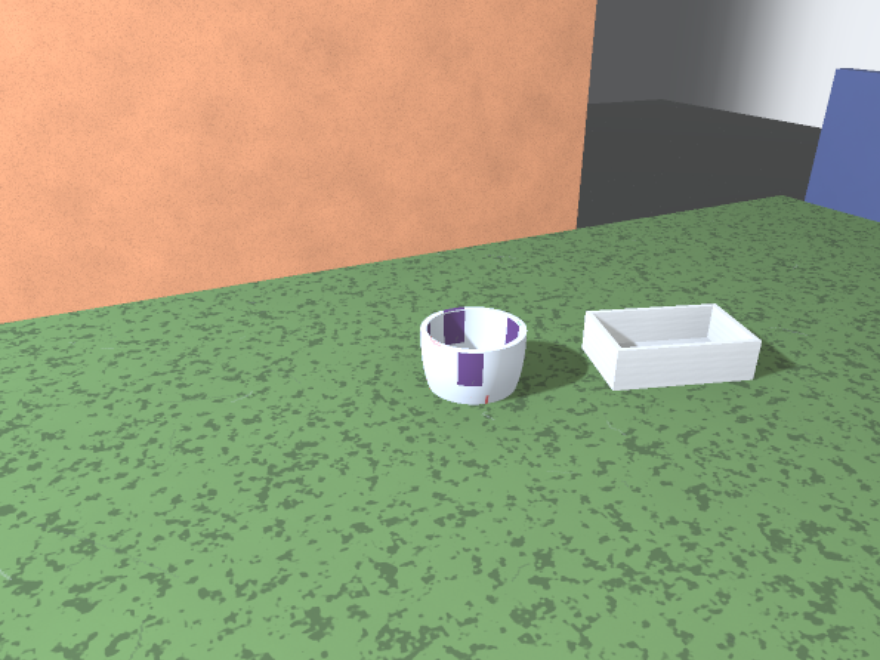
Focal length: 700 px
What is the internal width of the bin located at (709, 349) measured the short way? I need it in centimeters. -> 4.1 centimeters
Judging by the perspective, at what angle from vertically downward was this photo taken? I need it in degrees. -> 65°
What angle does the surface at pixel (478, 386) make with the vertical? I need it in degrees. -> 9°
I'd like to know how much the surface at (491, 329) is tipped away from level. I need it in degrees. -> 87°
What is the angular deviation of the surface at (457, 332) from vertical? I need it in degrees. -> 5°
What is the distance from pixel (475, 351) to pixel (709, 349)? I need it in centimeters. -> 11.7 centimeters
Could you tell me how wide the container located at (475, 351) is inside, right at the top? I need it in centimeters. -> 4.5 centimeters
